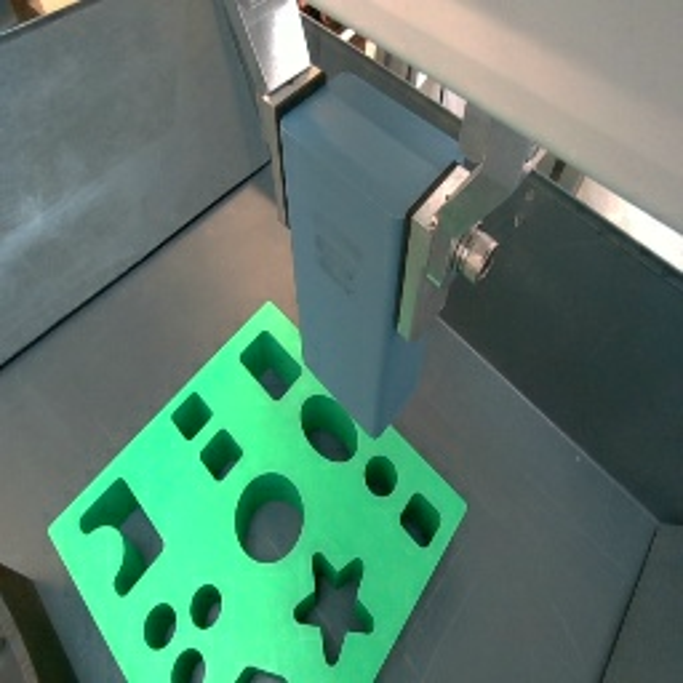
### distance from camera to the spot at pixel column 172, row 420?
13.8 inches

### Judging from the image, how far is the spot at pixel column 172, row 420 from the green board located at column 254, row 508?
3.5 inches

### need distance the spot at pixel column 228, row 601 to the spot at pixel column 284, row 113
10.1 inches

### Q: distance between the spot at pixel column 156, row 620 and the spot at pixel column 222, row 132?
17.0 inches

### How much greater is the camera distance to the spot at pixel column 222, row 132 than to the green board located at column 254, row 508?
7.2 inches

### depth of the spot at pixel column 228, row 601
11.5 inches

